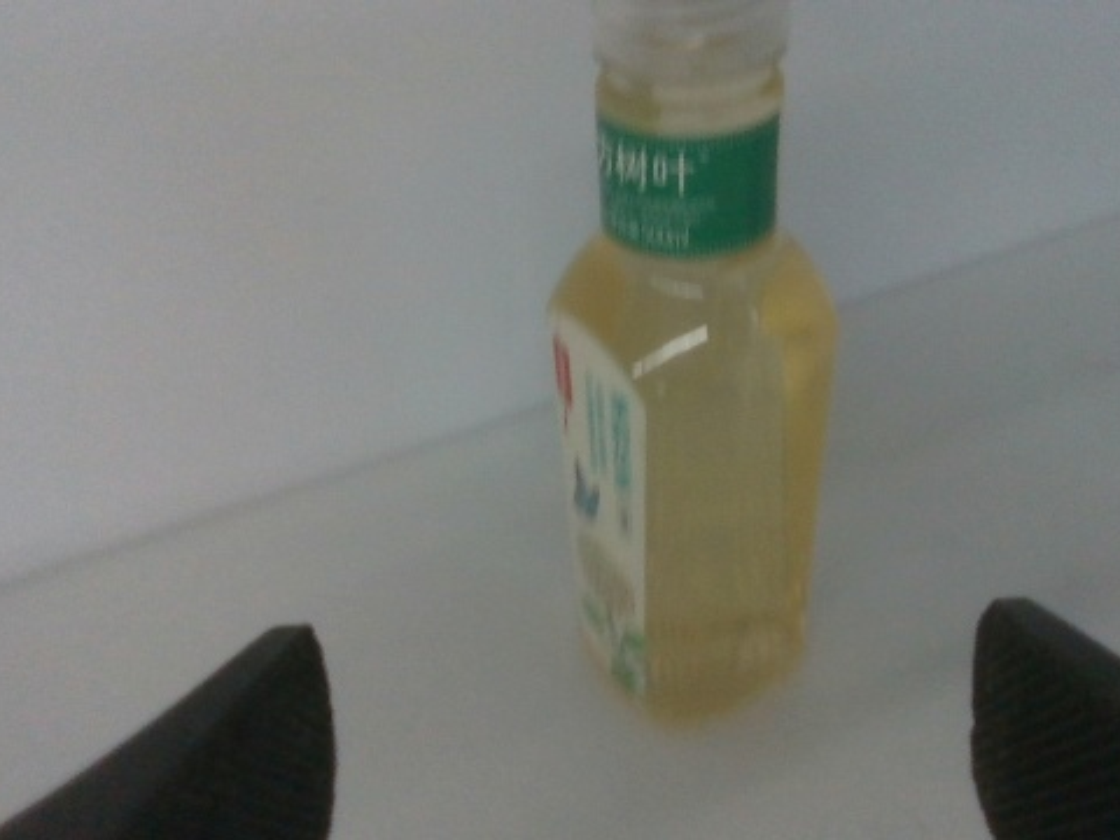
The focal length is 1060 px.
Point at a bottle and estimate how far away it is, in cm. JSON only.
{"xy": [689, 306], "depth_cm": 23.9}
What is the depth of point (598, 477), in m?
0.27
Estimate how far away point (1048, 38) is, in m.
0.45
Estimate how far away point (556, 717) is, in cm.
31.7
